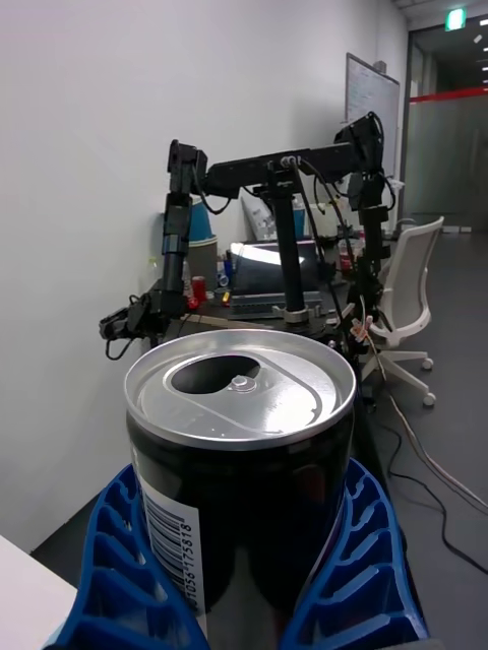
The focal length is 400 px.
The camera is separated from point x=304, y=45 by 2.756m.
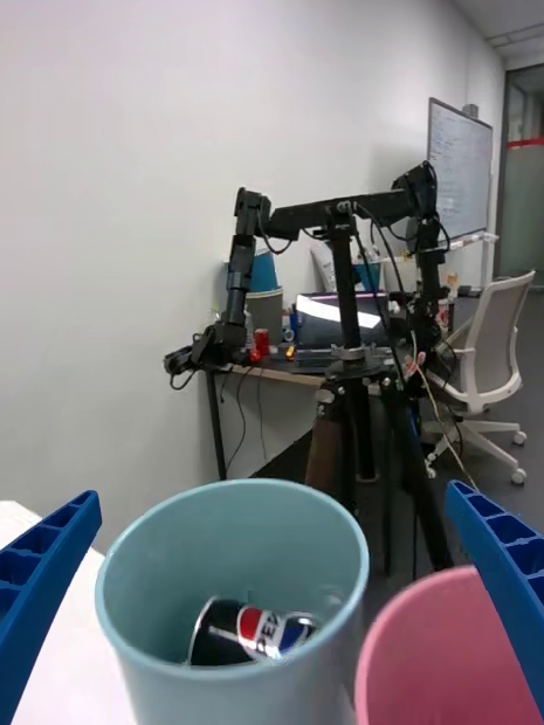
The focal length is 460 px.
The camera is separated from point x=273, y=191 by 2.156m.
